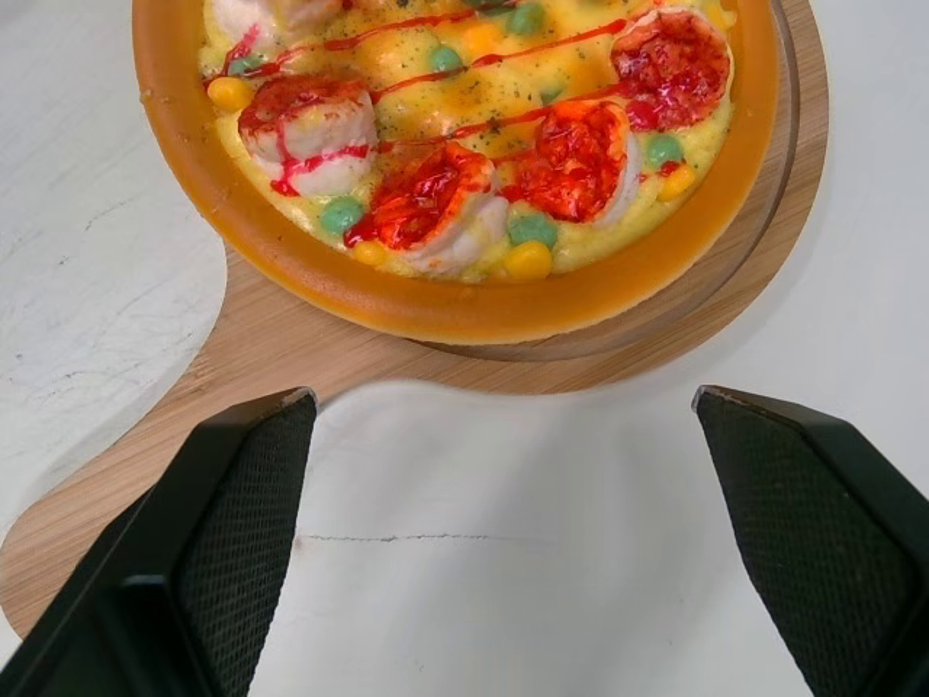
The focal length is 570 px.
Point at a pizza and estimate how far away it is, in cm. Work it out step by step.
Position in the image: (469, 141)
Endpoints: (221, 141), (723, 141)
Size in pixels = 723 - 221 = 502 px
True size ≈ 13.0 cm
Distance = focal length × true size / size in pixels = 570 × 13.0 / 502 = 14.8 cm
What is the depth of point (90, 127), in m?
0.16
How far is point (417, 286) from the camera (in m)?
0.14
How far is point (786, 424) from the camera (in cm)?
7.7
